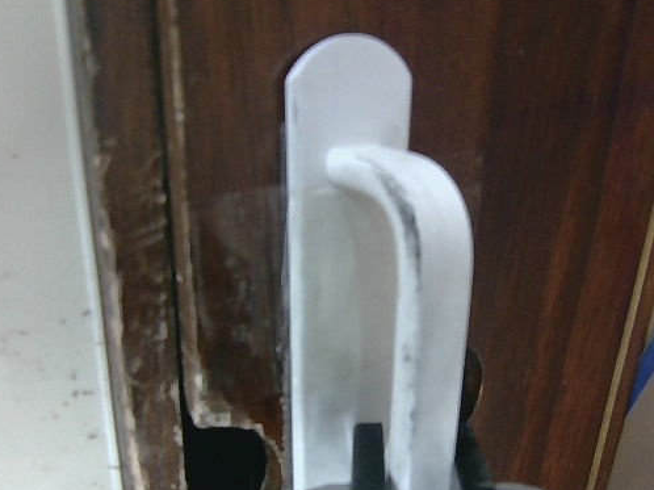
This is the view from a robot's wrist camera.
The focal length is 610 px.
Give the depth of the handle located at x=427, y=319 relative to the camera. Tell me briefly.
The handle located at x=427, y=319 sits about 119 mm away.
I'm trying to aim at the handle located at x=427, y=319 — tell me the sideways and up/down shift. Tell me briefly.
Move the gripper 0 mm to the right and 43 mm up.
